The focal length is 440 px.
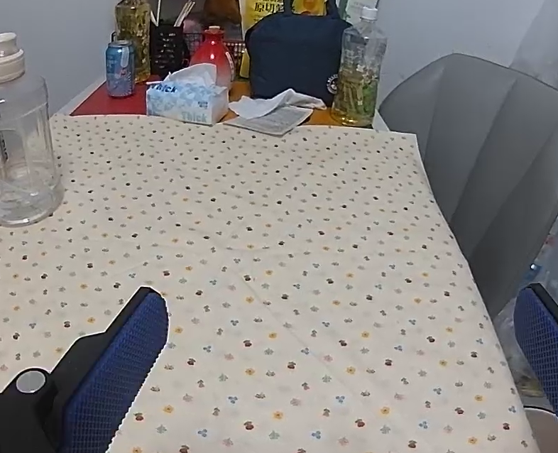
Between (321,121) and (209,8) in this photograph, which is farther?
(209,8)

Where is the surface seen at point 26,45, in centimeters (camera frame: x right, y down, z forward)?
(-81.2, -52.4, 111.6)

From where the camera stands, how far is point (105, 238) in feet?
1.648

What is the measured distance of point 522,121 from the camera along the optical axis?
0.765 metres

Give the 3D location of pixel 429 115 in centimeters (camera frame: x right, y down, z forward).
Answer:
(33.5, -24.5, 91.2)

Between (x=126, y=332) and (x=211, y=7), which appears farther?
(x=211, y=7)

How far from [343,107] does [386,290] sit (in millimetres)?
481

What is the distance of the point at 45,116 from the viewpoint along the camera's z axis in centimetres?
48.3

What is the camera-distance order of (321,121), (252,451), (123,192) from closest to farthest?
(252,451) → (123,192) → (321,121)

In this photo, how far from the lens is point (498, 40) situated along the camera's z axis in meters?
1.131

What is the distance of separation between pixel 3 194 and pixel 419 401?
0.521 meters

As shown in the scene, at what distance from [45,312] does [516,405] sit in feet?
1.520

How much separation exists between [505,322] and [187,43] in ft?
3.880

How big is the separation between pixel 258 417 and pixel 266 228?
263mm

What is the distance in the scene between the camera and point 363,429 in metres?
0.331

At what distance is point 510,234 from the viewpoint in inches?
29.69

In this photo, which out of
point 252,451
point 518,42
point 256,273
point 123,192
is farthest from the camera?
point 518,42

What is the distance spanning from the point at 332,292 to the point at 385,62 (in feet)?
3.076

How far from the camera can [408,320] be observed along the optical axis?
433mm

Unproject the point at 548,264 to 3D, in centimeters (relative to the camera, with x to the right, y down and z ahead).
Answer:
(87.3, 15.1, 124.0)

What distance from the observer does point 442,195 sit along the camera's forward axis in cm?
93.0

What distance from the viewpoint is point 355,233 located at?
55.2 cm
